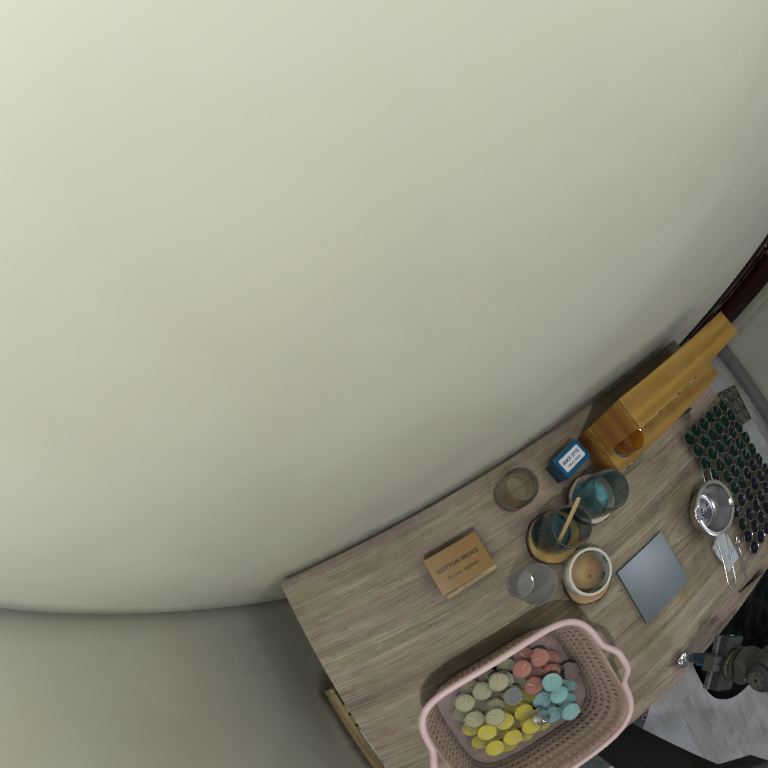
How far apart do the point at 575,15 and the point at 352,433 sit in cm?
27.0

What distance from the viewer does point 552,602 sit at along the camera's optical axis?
0.632 meters

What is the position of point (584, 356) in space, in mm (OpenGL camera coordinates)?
(260, 36, -453)

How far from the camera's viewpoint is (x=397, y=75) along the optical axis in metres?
0.085

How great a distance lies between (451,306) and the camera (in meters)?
0.201

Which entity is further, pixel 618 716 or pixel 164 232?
pixel 618 716

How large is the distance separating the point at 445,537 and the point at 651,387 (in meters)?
0.497

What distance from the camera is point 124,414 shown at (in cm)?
13.8

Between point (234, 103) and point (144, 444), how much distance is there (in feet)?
0.505

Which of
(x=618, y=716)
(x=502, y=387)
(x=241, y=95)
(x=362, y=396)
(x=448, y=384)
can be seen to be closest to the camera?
(x=241, y=95)

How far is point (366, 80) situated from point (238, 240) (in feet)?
0.201

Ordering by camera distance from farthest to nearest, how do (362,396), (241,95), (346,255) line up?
(362,396), (346,255), (241,95)

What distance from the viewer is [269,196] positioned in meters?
0.101

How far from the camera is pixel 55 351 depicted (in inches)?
3.79

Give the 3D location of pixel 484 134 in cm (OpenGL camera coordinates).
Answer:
(3.6, 9.0, -11.6)

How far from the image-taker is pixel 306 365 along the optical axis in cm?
18.0

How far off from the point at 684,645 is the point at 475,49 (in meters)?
1.042

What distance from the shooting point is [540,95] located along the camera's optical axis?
10.8 centimetres

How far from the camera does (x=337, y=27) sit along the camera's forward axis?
66 millimetres

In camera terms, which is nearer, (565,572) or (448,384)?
(448,384)

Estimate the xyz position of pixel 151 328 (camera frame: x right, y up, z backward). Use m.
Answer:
(-0.080, 0.019, -0.115)

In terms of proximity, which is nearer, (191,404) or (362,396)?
(191,404)

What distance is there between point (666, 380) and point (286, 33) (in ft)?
2.620
